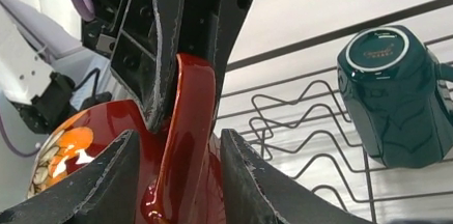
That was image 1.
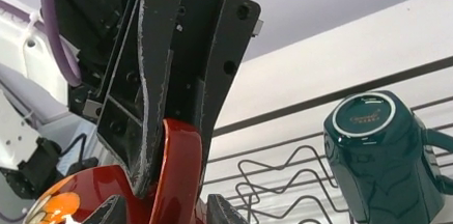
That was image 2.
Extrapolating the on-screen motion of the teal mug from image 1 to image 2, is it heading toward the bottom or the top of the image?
the bottom
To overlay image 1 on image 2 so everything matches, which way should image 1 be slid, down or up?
down
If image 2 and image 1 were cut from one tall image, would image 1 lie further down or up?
down
